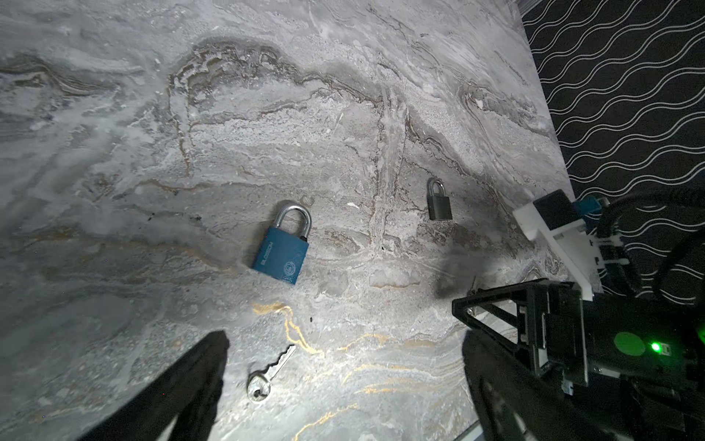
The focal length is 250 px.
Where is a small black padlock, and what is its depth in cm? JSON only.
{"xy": [439, 201], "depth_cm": 31.0}
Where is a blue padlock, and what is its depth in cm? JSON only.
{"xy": [279, 248], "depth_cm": 19.8}
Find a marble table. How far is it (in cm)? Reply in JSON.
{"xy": [114, 153], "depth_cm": 17.0}
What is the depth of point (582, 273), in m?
0.213
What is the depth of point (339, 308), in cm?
22.7
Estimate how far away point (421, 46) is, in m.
0.381
